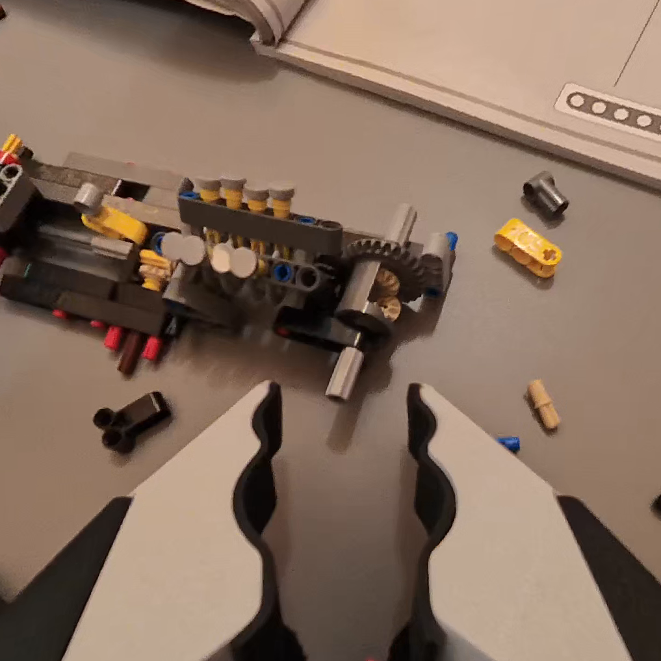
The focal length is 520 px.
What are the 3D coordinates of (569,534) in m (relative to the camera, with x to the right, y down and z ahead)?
(0.039, 0.033, 0.078)

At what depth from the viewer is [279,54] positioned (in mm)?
243

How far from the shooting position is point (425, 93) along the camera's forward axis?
221 millimetres

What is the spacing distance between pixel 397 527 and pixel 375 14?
204 mm

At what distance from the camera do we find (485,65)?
22.3 cm

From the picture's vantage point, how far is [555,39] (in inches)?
8.80

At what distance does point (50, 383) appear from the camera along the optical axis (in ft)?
0.64

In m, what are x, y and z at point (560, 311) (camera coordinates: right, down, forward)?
(0.077, -0.004, 0.177)

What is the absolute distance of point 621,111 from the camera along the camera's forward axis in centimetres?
20.5

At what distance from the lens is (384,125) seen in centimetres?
22.4

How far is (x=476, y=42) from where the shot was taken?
22.9 cm

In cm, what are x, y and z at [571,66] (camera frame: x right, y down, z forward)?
(9.0, -9.4, 21.7)

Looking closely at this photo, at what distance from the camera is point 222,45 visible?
0.26 metres

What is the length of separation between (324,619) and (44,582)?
3.75 inches
